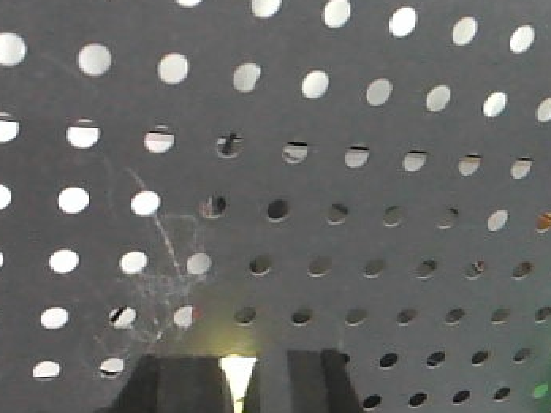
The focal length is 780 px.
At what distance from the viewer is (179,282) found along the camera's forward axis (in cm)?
19.1

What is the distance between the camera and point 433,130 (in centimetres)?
19.3

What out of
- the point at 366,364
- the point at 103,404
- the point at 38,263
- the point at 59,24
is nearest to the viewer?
the point at 59,24

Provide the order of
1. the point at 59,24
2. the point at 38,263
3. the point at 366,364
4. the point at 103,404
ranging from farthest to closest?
the point at 366,364
the point at 103,404
the point at 38,263
the point at 59,24

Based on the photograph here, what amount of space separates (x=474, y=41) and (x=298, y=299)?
3.06 inches

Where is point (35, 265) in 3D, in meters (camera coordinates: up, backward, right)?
(-0.013, -0.174, -0.054)

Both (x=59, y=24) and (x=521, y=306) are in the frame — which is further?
(x=521, y=306)

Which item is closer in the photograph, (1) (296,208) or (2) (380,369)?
(1) (296,208)

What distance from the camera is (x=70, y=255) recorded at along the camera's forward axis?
17.6 centimetres

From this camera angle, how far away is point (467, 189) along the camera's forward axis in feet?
0.677

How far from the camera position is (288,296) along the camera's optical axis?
0.204 m

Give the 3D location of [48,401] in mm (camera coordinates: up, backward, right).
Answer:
(-49, -195, -57)

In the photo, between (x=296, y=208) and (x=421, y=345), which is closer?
(x=296, y=208)

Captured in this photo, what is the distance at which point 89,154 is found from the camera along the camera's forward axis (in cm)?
16.6

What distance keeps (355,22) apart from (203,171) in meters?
0.047

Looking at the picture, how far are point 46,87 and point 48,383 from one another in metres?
0.078

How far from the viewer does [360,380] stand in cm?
23.0

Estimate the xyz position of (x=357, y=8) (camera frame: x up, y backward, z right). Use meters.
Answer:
(0.043, -0.170, 0.018)

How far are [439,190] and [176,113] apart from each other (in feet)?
0.245

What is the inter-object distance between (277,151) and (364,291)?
0.175 feet

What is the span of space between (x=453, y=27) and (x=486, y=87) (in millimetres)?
20

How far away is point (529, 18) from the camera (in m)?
0.187

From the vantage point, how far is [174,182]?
0.579 feet
